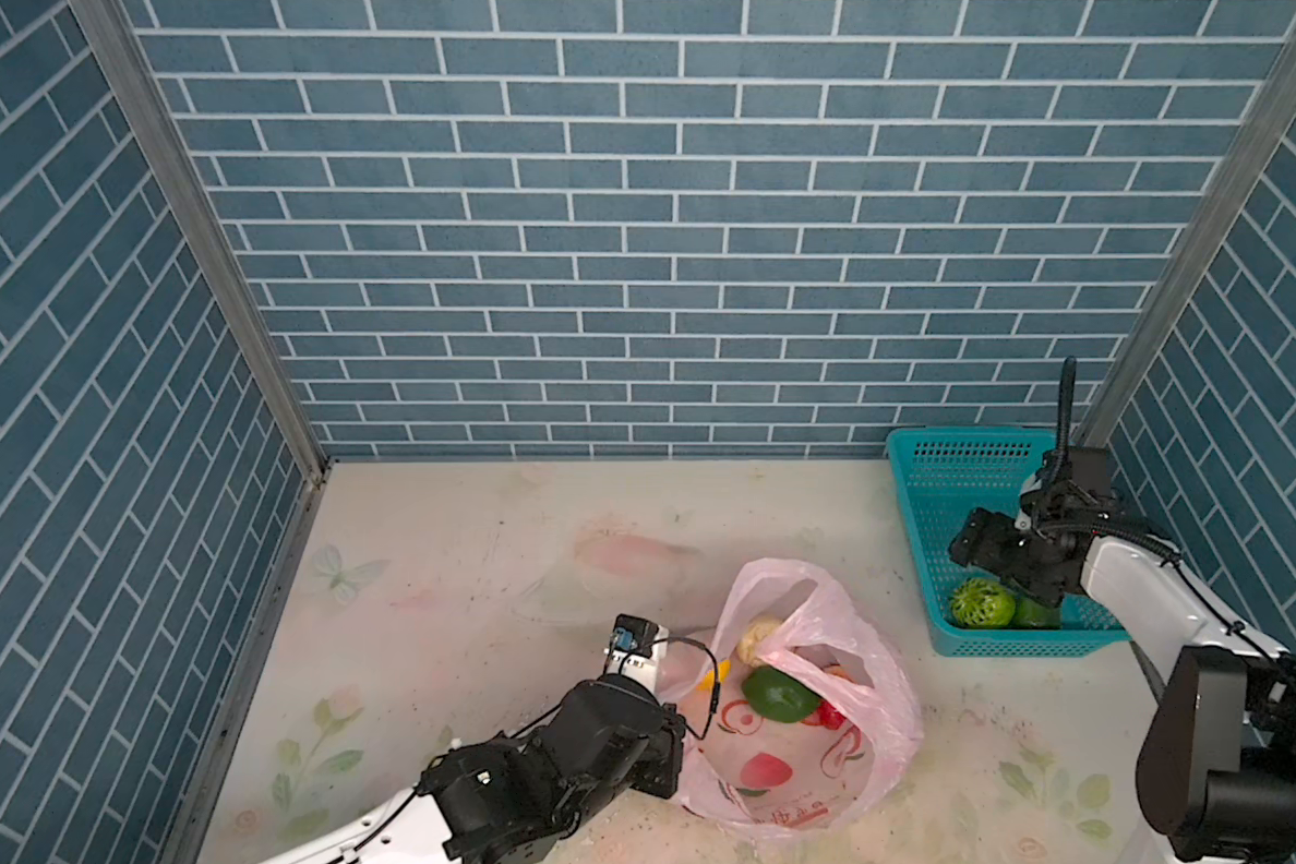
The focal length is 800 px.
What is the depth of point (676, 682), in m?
0.726
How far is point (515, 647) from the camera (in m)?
1.043
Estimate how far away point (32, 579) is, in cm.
71.3
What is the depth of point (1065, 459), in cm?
78.0
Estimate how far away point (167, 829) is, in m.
0.919
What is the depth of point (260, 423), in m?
1.137
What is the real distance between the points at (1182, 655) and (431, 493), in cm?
98.6
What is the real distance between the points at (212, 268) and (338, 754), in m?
0.613
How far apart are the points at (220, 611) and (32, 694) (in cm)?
31.5
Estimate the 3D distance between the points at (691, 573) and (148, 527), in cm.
65.2
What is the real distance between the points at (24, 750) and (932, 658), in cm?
95.6
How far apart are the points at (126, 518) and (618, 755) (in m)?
0.627
